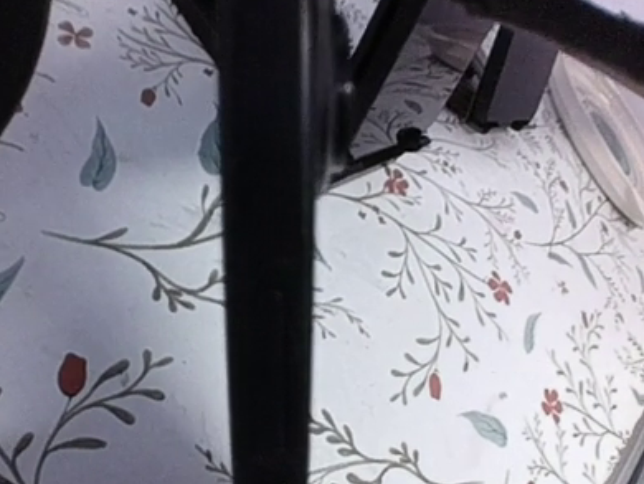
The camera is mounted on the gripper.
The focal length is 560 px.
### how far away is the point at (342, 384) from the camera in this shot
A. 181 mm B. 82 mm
A.

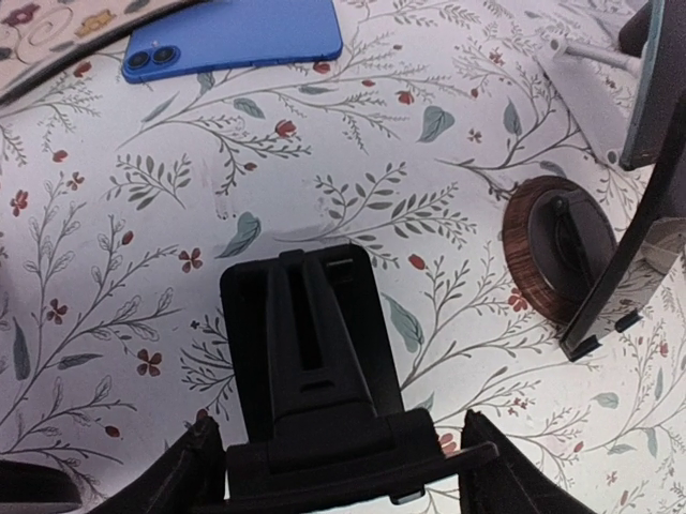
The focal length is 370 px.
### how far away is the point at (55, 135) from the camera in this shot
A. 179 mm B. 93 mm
A.

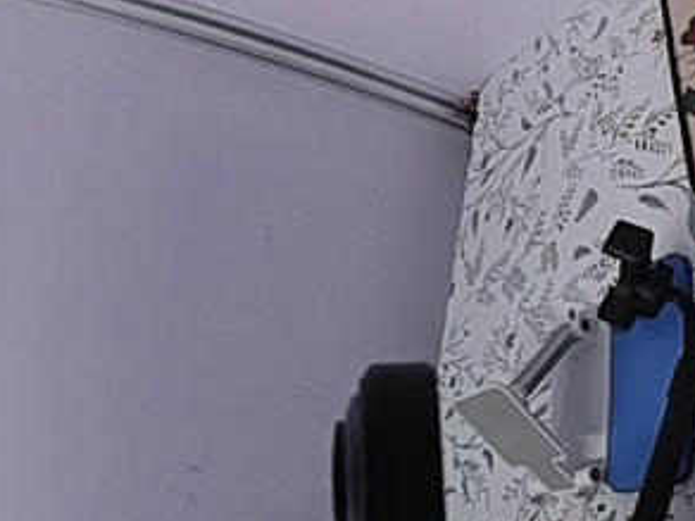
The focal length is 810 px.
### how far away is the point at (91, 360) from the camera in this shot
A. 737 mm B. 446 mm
A.

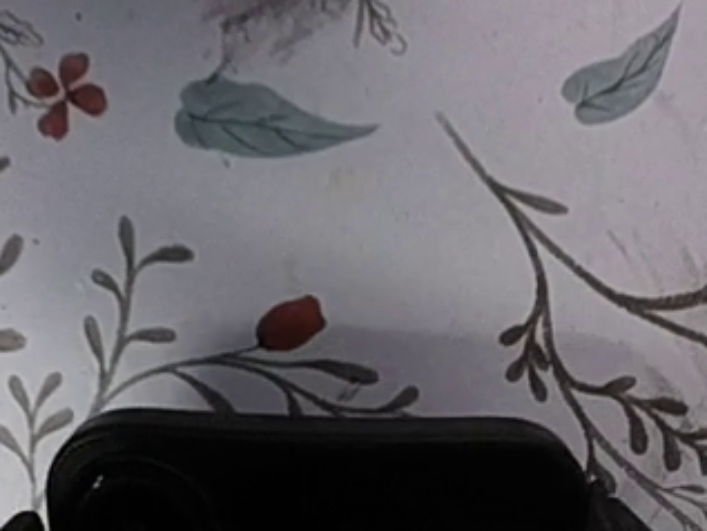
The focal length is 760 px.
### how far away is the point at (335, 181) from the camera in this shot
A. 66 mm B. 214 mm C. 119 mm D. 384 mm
C.

